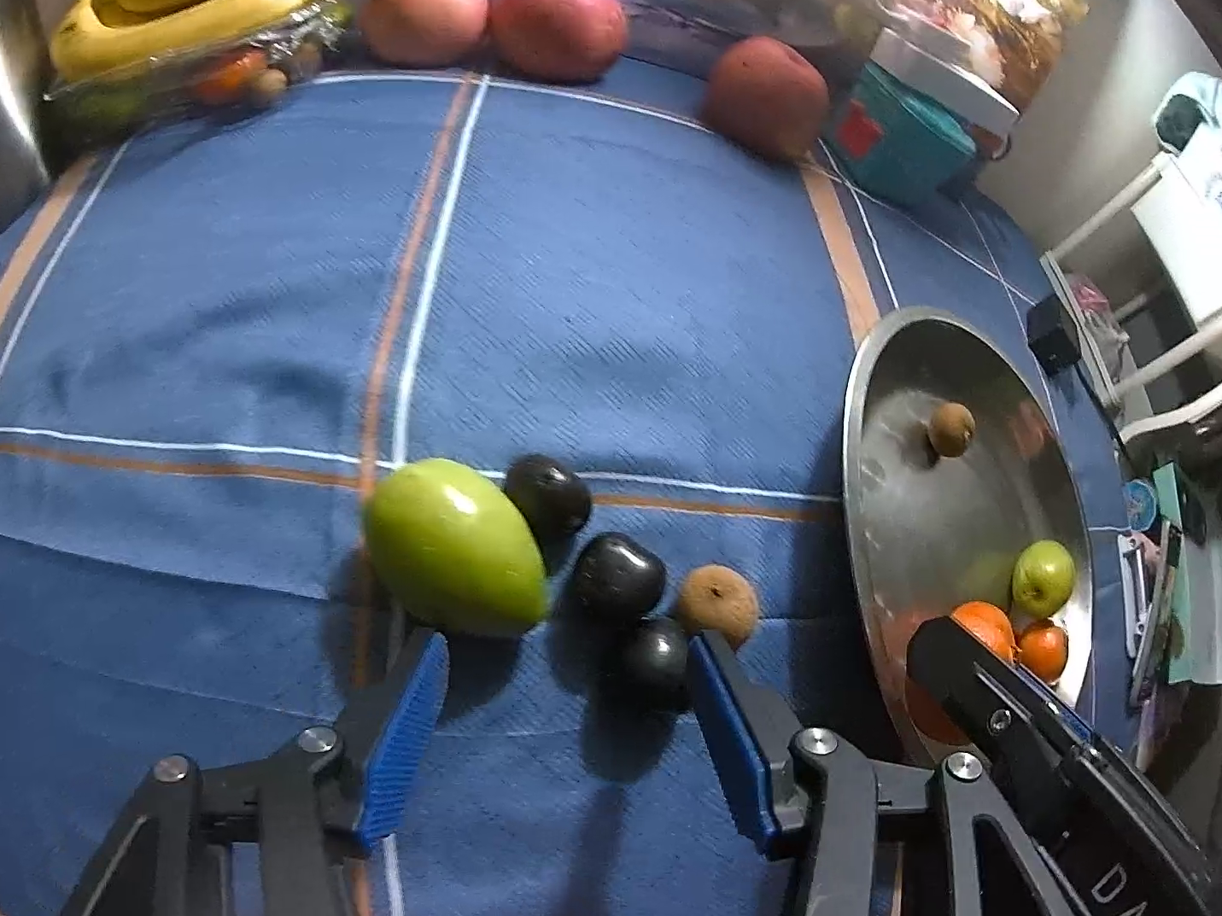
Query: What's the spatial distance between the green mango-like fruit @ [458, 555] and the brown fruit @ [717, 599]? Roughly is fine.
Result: 7 cm.
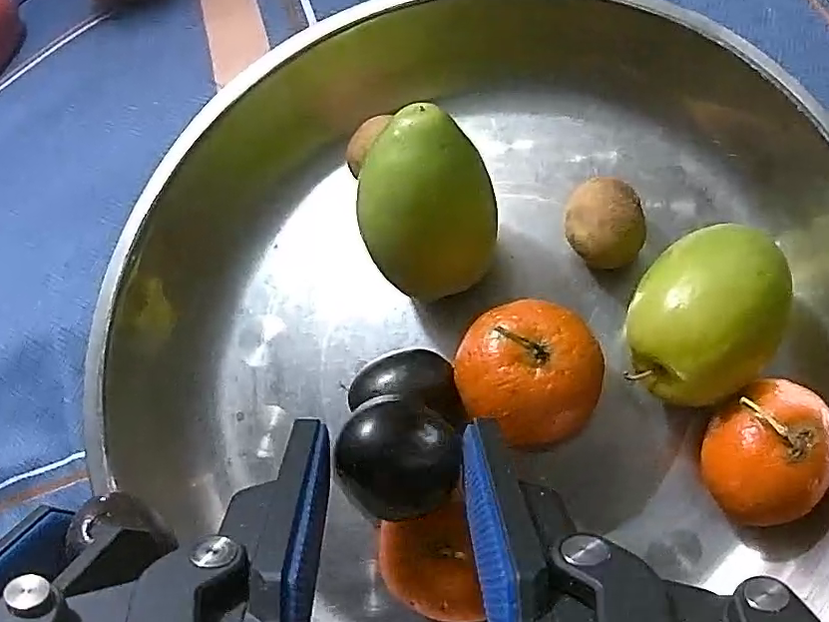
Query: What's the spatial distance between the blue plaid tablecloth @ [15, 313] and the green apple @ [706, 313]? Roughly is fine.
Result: 25 cm.
